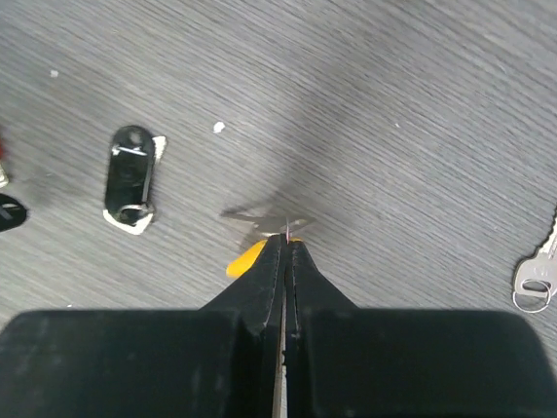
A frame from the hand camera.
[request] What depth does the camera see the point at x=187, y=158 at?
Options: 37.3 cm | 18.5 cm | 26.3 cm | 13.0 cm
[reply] 18.5 cm
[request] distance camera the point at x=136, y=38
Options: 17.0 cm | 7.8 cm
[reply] 17.0 cm
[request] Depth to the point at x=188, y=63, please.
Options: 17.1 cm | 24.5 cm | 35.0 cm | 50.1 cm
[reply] 17.1 cm
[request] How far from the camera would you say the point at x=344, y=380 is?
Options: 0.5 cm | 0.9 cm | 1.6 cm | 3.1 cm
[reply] 3.1 cm
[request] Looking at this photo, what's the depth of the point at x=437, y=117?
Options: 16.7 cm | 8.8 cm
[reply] 16.7 cm
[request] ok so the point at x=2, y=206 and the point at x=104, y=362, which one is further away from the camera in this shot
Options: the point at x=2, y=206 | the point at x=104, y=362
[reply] the point at x=2, y=206
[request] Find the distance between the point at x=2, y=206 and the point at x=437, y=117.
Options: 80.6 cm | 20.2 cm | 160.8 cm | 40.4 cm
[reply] 20.2 cm
